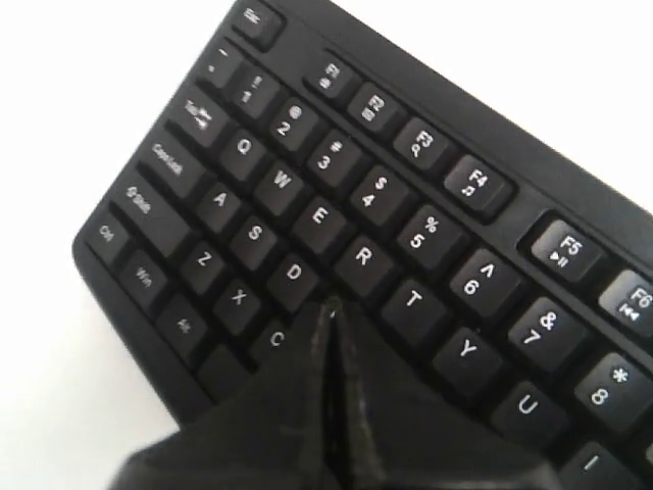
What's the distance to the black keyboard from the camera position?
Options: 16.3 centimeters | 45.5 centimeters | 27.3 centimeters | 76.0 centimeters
16.3 centimeters
